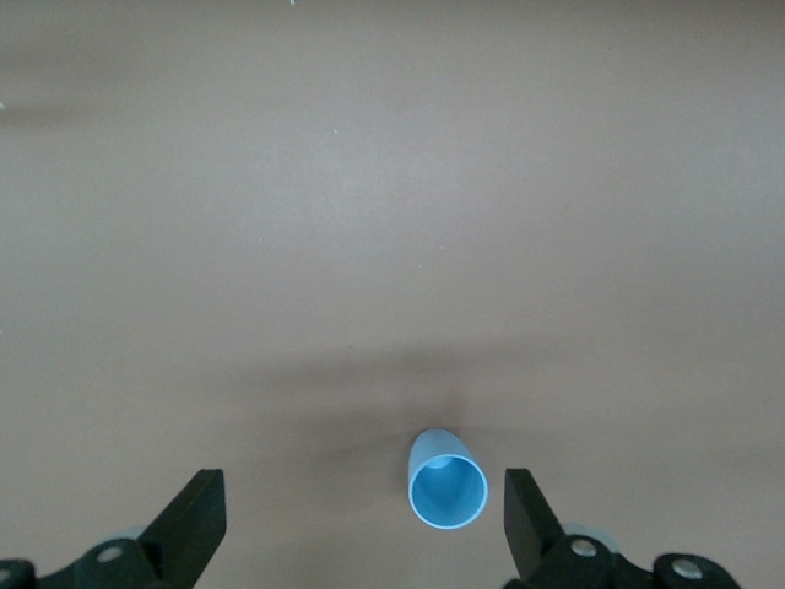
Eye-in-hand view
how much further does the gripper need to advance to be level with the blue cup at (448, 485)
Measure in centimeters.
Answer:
35.9 centimeters more.
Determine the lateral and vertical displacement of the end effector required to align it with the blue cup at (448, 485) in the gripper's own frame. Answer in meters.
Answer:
It's 0.069 meters right and 0.180 meters down.
